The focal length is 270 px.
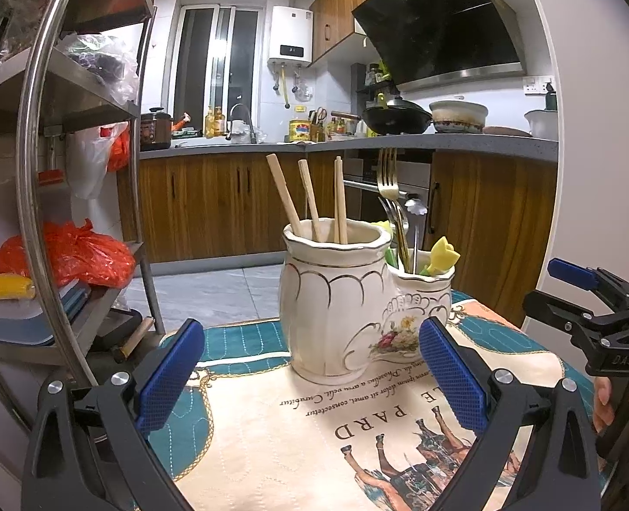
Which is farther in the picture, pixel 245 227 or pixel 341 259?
pixel 245 227

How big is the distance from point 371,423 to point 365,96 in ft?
6.765

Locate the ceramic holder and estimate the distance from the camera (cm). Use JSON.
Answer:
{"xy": [334, 307], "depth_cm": 18.3}

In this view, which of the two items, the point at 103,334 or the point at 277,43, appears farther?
the point at 277,43

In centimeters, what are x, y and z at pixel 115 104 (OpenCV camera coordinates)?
(-44.5, -33.5, 40.2)

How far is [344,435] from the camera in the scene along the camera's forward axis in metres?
0.167

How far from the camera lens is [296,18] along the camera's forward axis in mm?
1509

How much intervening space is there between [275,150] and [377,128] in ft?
2.080

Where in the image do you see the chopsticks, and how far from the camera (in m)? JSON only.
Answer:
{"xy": [313, 200], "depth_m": 0.236}

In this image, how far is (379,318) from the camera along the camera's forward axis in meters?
0.197

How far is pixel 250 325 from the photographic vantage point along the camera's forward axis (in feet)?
0.953

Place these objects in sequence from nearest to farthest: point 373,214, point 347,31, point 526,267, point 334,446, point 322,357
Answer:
point 334,446
point 322,357
point 526,267
point 373,214
point 347,31

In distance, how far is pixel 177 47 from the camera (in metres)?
1.490

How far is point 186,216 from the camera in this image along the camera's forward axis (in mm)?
1457

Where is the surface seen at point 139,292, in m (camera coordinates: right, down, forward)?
(-1.012, 0.223, 1.303)

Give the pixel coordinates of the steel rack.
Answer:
[34,172]

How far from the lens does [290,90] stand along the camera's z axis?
1862 millimetres

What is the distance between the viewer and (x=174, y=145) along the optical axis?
1680 mm

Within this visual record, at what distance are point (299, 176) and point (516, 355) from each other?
1.567m

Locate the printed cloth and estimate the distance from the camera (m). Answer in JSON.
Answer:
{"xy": [313, 442], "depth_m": 0.161}

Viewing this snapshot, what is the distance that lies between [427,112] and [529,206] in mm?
826
